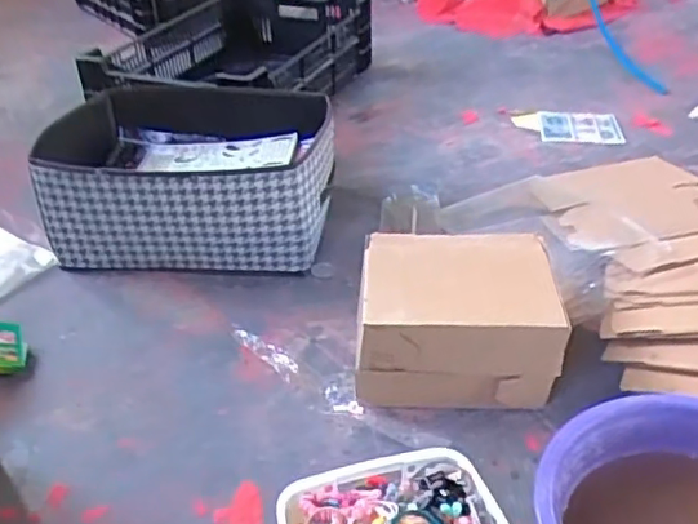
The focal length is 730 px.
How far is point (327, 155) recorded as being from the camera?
3.799 ft

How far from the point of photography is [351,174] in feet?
4.711

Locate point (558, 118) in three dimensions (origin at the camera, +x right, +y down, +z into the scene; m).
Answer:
(0.460, -0.316, 1.606)

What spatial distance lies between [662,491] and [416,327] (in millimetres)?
302

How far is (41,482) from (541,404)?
593 millimetres

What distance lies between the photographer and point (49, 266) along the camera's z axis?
1.198m

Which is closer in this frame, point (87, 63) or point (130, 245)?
point (130, 245)

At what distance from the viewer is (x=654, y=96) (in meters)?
1.697

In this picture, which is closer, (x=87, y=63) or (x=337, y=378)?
(x=337, y=378)

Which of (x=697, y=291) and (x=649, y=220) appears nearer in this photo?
(x=697, y=291)

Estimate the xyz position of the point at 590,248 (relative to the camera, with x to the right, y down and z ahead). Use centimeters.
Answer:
(35.0, -2.0, 105.8)

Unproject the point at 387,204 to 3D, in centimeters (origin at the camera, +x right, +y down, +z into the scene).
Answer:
(6.9, -10.3, 130.7)

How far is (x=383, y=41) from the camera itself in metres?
2.154

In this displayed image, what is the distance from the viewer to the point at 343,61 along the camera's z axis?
1.821 metres

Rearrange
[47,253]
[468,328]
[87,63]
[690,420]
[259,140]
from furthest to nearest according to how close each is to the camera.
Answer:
[87,63]
[259,140]
[47,253]
[468,328]
[690,420]

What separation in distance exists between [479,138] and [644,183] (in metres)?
0.418

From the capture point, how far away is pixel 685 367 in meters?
0.847

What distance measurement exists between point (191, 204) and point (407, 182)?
47.6 cm

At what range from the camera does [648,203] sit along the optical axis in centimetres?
112.4

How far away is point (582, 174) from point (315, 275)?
53.1 cm

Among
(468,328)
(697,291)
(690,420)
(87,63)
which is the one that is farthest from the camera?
(87,63)

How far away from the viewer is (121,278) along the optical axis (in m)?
1.187

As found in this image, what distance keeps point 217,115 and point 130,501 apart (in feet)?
2.644
